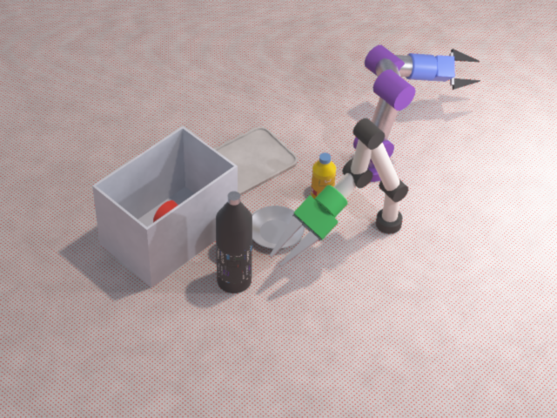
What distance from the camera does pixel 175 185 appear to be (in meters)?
3.276

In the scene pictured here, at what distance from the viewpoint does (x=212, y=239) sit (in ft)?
10.426

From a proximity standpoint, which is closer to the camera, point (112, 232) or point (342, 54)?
point (112, 232)

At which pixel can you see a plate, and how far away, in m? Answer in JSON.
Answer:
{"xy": [273, 225], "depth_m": 3.226}

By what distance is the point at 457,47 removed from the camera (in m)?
3.732

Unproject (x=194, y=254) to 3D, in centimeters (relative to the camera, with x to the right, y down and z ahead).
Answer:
(-21.4, 11.7, 315.0)

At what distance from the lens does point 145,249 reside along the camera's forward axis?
298.5 cm

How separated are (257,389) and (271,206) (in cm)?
55.9

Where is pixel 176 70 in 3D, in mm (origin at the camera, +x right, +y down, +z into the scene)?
(-301, -405, 3629)

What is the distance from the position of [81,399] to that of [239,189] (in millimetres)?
757

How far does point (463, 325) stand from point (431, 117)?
738mm

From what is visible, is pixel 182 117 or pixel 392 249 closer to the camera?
pixel 392 249

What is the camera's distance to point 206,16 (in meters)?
3.799

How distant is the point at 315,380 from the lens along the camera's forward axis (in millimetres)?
2910

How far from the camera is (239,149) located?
341.4cm

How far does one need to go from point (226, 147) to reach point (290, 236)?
50.6 centimetres

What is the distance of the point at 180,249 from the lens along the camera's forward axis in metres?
3.085

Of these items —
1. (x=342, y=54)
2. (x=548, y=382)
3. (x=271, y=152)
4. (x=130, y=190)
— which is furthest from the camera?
(x=342, y=54)
